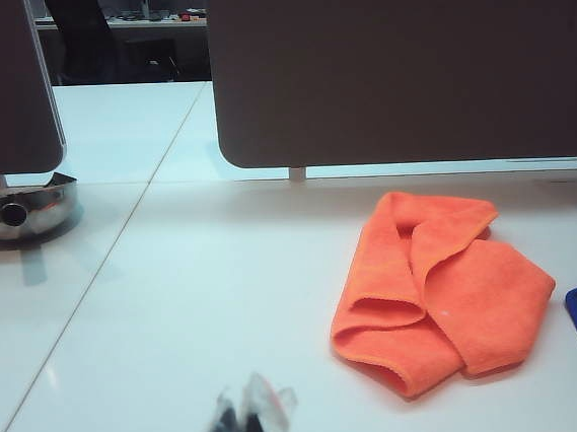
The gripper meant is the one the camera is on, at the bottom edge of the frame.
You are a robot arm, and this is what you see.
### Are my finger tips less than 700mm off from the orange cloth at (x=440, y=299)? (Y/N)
Y

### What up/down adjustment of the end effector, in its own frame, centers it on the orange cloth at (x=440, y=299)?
down 132mm

